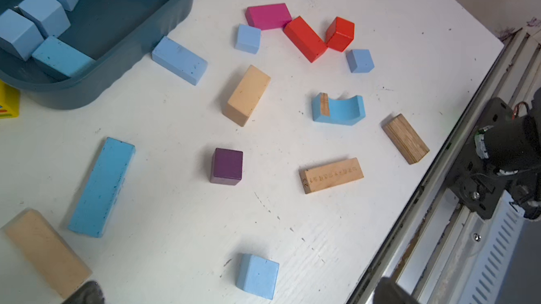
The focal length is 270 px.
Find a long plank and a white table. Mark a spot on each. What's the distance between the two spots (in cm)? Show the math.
Long plank: pixel (101, 187), depth ≈ 26.1 cm
White table: pixel (176, 219), depth ≈ 28.0 cm
Offset across the image ≈ 7.5 cm
Depth offset = 28.0 − 26.1 = 1.9 cm
Total distance = √(offset across the image² + depth offset²) = √(7.5² + 1.9²) = 7.7 cm
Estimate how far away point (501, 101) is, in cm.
43.9
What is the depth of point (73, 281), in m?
0.231
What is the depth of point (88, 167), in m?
0.277
